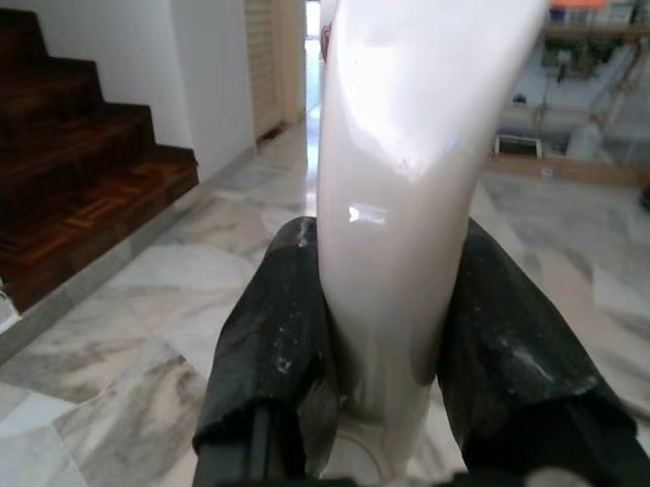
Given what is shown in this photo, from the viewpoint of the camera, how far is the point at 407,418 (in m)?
0.075

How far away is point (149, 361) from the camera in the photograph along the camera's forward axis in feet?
3.484

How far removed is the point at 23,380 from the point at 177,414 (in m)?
0.411

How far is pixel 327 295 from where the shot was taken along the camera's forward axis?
0.201ft

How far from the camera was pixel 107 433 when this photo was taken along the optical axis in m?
0.899

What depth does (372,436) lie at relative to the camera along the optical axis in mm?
74

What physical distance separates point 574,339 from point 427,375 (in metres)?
0.023

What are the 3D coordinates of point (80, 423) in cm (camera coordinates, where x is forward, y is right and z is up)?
(92.0, -54.7, -42.1)

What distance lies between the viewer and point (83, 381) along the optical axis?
1.008 meters

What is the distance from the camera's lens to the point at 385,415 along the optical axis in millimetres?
71

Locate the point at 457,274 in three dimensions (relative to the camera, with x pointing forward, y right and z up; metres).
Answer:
(0.065, 0.021, -0.006)

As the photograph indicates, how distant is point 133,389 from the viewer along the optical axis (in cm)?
99.1

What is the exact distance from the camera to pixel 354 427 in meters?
0.072

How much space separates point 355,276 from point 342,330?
0.40 inches

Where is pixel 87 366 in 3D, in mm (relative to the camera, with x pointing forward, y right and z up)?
(1046, -604, -334)

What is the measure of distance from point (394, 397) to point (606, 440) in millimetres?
33
